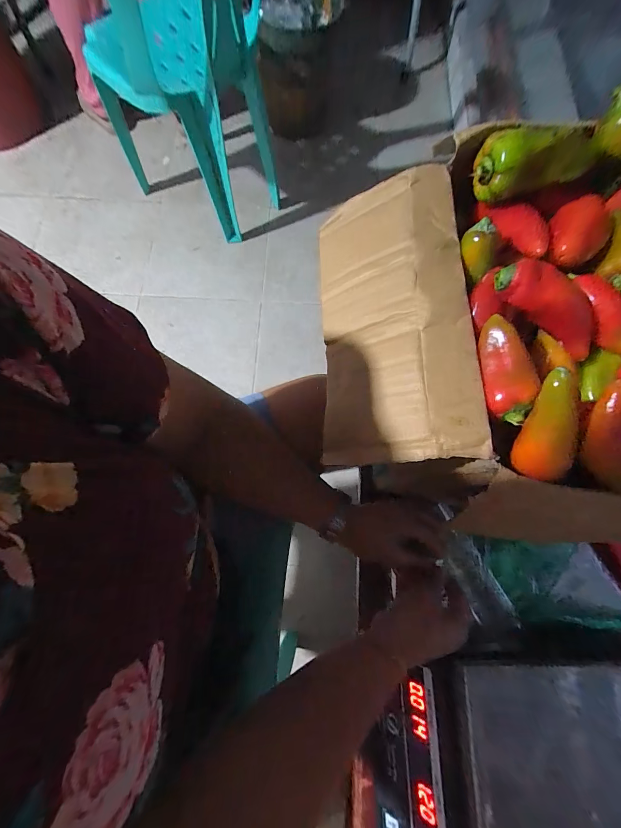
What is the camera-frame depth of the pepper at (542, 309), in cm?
22.5
